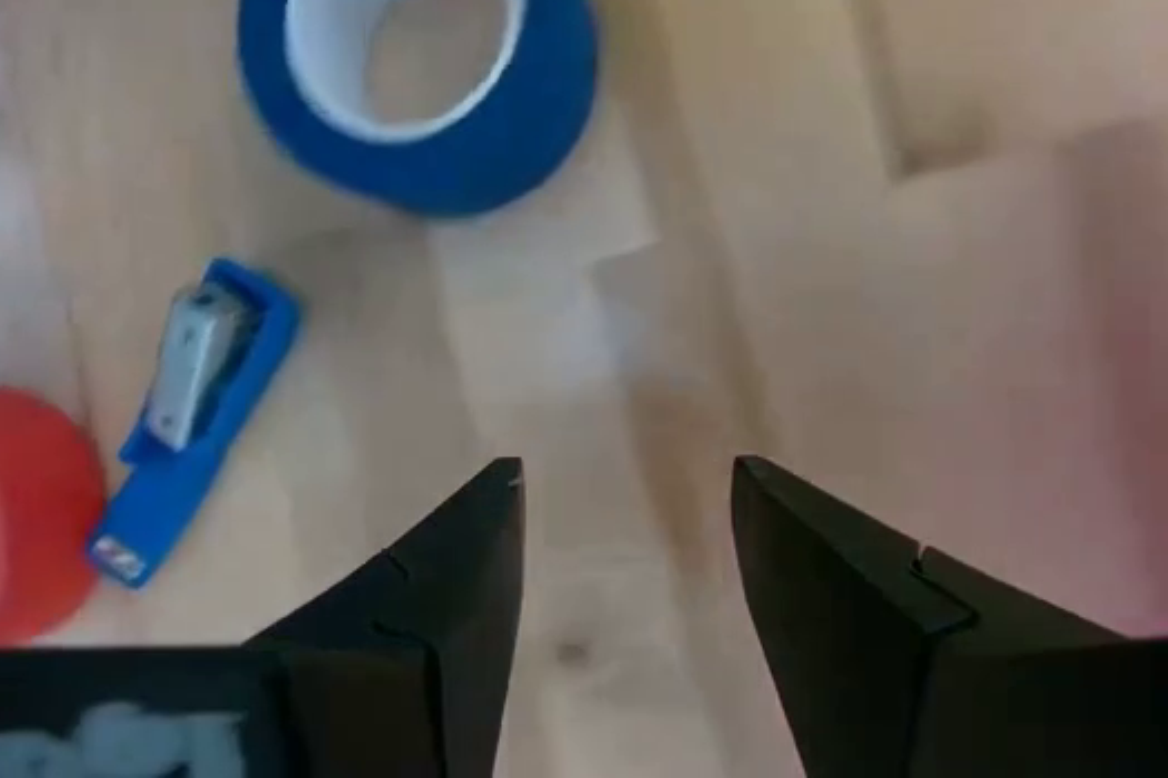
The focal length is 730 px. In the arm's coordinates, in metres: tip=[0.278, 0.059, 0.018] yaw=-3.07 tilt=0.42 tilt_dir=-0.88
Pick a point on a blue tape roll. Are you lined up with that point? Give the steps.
Blue tape roll: pixel (453, 166)
Where the gripper would land: (670, 469)
Gap right in the image ≈ -0.032 m
Gap up in the image ≈ 0.051 m
Image right, in the arm's axes = (cos(yaw), sin(yaw)) = (cos(-3.07), sin(-3.07)) = (-0.997, -0.072)
Image up, in the arm's axes = (-sin(yaw), cos(yaw)) = (0.072, -0.997)
Move = gap right × image right + gap up × image up = -0.032 × (-0.997, -0.072) + 0.051 × (0.072, -0.997) = (0.036, -0.049) m
New position = tip + move = (0.278, 0.059) + (0.036, -0.049) = (0.314, 0.010) m
Distance to move = √(0.036² + (-0.049)²) = 0.061 m
Lined up (within 0.02 m)? 0.061 ≥ 0.02, so no
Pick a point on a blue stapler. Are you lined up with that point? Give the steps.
Blue stapler: pixel (230, 331)
Where the gripper would land: (670, 469)
Gap right in the image ≈ -0.088 m
Gap up in the image ≈ 0.025 m
Image right, in the arm's axes = (cos(yaw), sin(yaw)) = (cos(-3.07), sin(-3.07)) = (-0.997, -0.072)
Image up, in the arm's axes = (-sin(yaw), cos(yaw)) = (0.072, -0.997)
Move = gap right × image right + gap up × image up = -0.088 × (-0.997, -0.072) + 0.025 × (0.072, -0.997) = (0.090, -0.019) m
New position = tip + move = (0.278, 0.059) + (0.090, -0.019) = (0.368, 0.040) m
Distance to move = √(0.090² + (-0.019)²) = 0.092 m
Lined up (within 0.02 m)? 0.092 ≥ 0.02, so no
